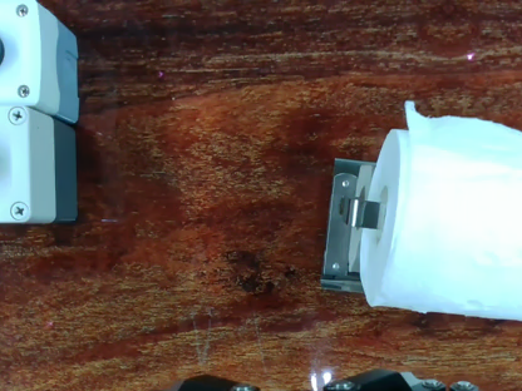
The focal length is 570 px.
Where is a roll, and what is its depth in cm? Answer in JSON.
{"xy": [471, 251], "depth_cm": 33.1}
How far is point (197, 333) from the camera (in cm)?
44.9
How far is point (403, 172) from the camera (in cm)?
33.0
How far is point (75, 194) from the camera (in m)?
0.439
